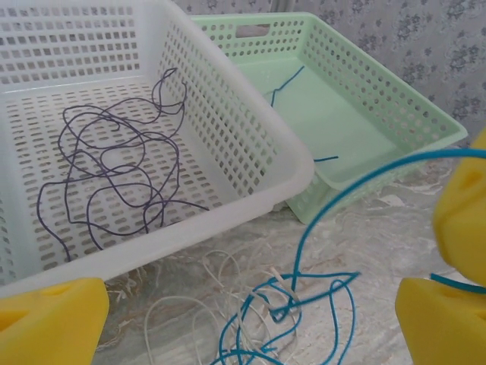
how should u move the fingers to reach the white basket near (100, 52) (side, height, depth)
a: 19.6 centimetres right, 5.9 centimetres up, 34.9 centimetres forward b: 19.6 centimetres left, 5.9 centimetres down, 34.9 centimetres forward c: 19.6 centimetres left, 5.9 centimetres up, 34.9 centimetres forward d: 19.6 centimetres right, 5.9 centimetres down, 34.9 centimetres forward
c
